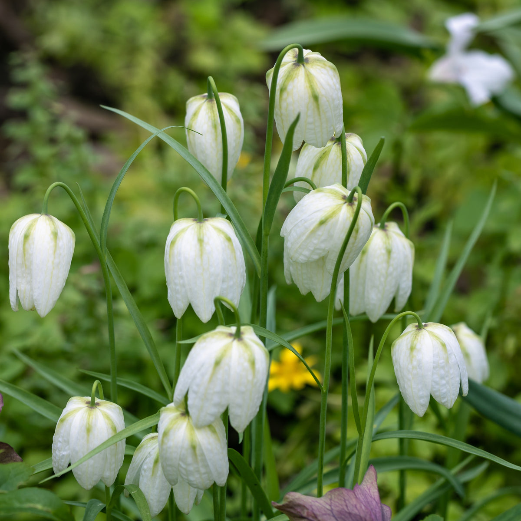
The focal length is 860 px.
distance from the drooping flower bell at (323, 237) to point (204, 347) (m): 0.055
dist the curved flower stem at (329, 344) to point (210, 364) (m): 0.050
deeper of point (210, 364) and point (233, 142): point (233, 142)
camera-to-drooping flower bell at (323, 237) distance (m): 0.288
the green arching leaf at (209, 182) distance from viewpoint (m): 0.305
